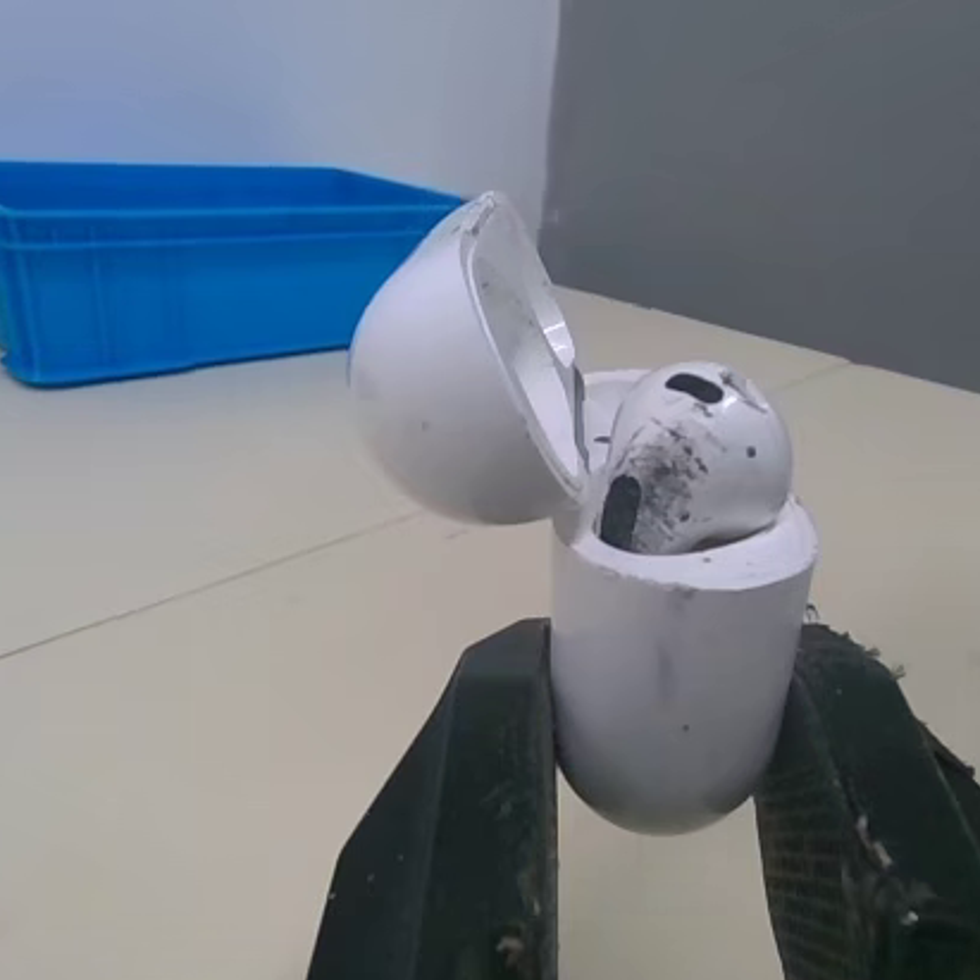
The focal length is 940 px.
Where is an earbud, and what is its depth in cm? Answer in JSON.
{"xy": [699, 463], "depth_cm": 6.7}
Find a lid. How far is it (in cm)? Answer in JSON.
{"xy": [466, 382], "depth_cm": 6.5}
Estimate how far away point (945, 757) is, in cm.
6.9
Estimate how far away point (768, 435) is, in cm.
6.9
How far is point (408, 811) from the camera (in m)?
0.06
